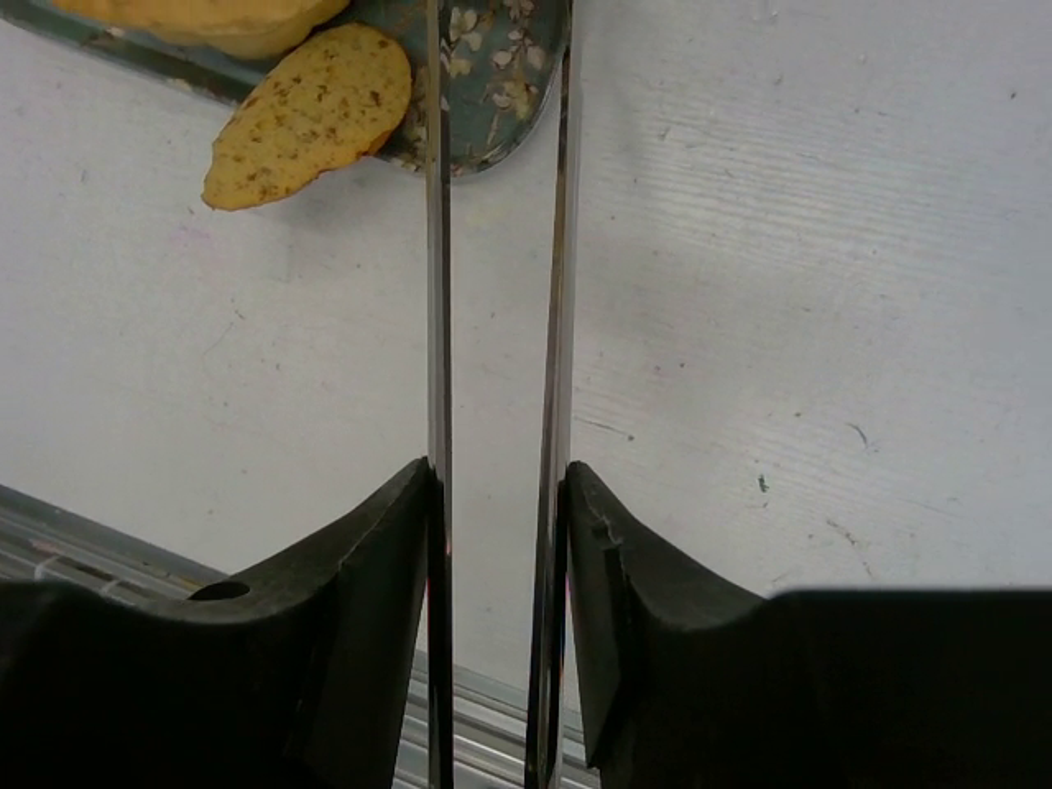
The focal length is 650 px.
In this picture, how far from the camera is the tray at column 505, row 40 (centimeters)?
26.8 cm
The pale tan slice at column 331, row 106, length end to end (centimeters)?
8.8 cm
